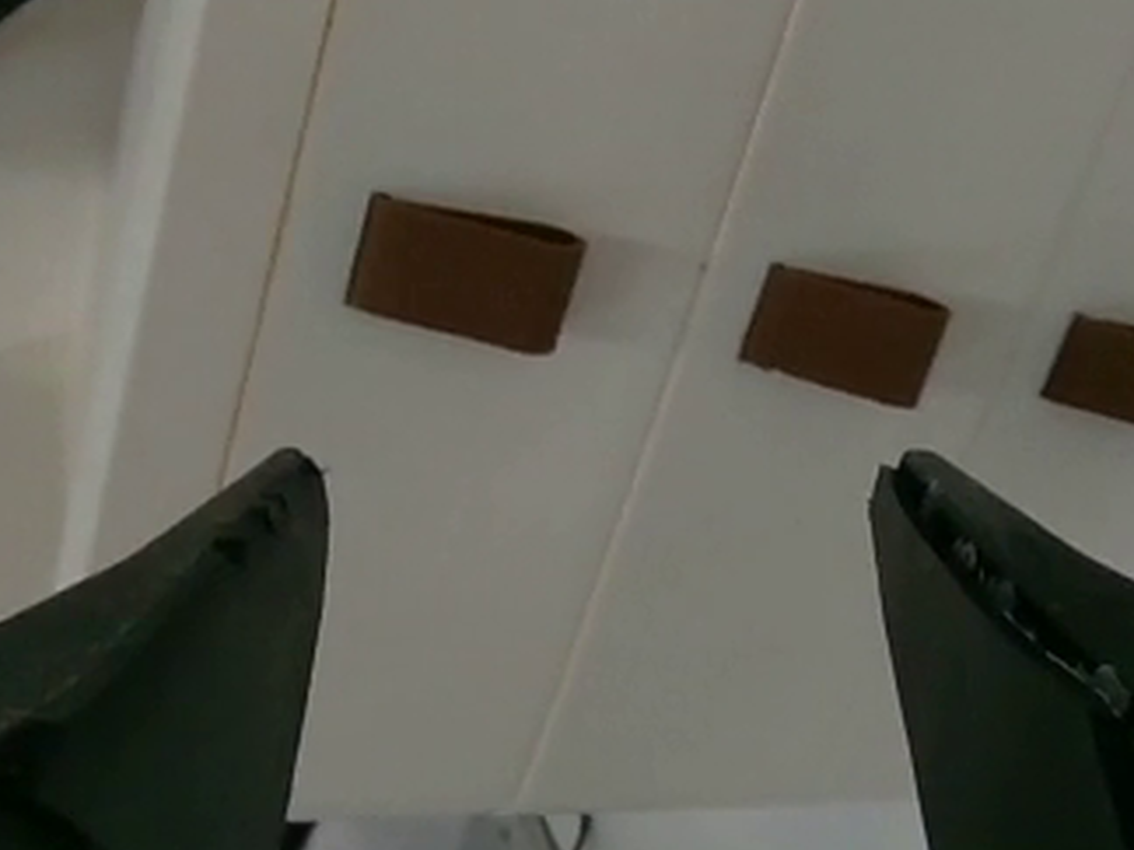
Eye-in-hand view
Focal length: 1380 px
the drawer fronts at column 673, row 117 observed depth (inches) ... 9.0
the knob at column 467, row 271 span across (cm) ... 2.1
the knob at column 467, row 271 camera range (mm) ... 221
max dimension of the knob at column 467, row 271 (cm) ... 3.6
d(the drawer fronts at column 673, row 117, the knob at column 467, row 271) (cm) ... 4.2
